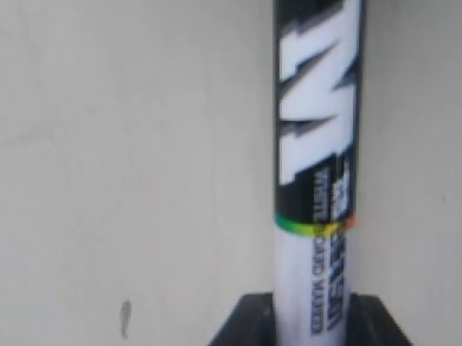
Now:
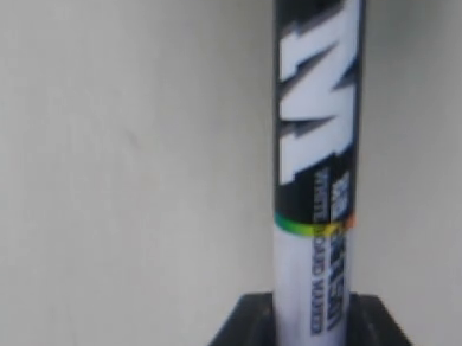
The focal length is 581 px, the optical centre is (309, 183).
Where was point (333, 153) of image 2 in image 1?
moved
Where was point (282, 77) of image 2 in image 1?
moved
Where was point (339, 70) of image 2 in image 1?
moved
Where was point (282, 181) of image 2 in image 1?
moved
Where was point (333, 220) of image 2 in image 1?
moved
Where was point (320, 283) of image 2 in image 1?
moved
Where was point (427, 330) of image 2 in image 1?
out of view
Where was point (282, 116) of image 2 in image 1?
moved
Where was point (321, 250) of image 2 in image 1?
moved
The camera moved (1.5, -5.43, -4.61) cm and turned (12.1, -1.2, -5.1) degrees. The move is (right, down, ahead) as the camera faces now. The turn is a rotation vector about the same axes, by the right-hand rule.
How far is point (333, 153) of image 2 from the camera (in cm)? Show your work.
Match in image 1: it moved, so can't triangulate
Estimated depth ≈ 9.4 cm
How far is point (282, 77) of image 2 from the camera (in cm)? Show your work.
Match in image 1: it moved, so can't triangulate
Estimated depth ≈ 9.1 cm
